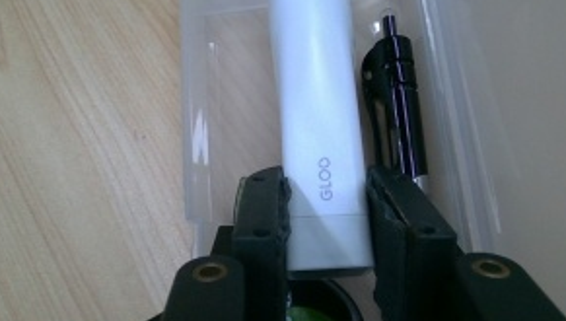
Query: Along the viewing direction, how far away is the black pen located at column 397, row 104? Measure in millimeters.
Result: 124
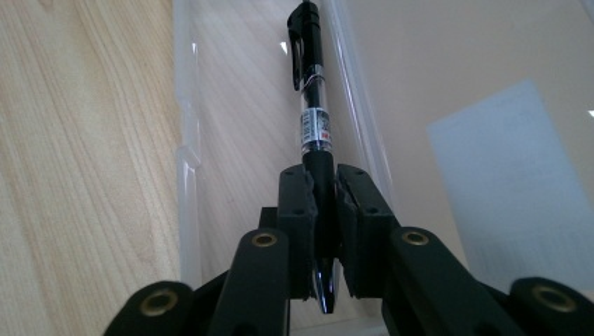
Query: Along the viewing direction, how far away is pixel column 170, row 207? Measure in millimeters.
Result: 127
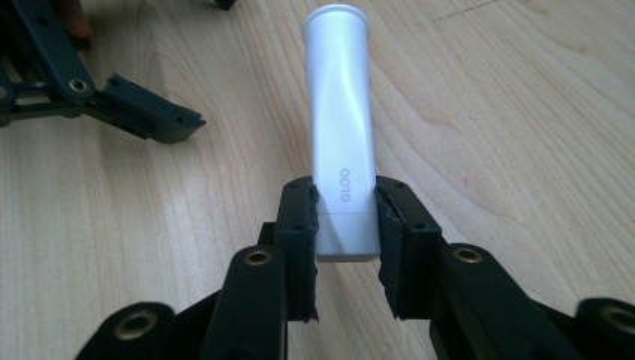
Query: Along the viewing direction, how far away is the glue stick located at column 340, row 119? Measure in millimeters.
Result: 101
